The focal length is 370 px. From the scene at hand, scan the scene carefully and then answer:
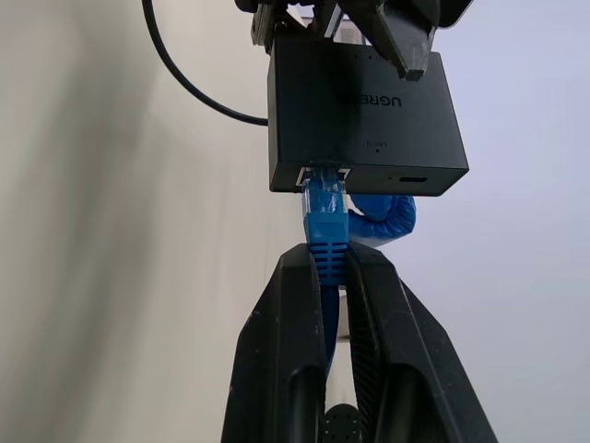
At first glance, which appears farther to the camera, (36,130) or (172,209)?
(172,209)

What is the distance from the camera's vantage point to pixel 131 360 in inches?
8.04

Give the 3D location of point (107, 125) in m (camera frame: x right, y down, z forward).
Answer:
(-0.116, -0.061, 0.229)

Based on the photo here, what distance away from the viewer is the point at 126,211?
0.23 m

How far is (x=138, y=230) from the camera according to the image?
232 millimetres

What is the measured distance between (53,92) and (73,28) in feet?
0.18

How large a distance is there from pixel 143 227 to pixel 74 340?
0.08 meters

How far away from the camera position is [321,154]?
10.2 cm

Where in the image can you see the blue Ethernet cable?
(324, 208)

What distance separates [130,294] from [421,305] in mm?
187

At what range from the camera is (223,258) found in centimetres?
31.0

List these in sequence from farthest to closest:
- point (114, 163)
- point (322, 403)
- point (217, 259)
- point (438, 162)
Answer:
1. point (217, 259)
2. point (114, 163)
3. point (438, 162)
4. point (322, 403)

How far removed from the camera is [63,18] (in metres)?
0.22

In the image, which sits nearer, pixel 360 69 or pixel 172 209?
pixel 360 69

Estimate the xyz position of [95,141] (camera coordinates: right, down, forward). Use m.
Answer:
(-0.118, -0.048, 0.218)

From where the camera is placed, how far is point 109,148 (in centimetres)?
22.7

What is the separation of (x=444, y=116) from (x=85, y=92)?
0.21 metres

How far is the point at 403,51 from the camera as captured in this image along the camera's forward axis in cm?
10.6
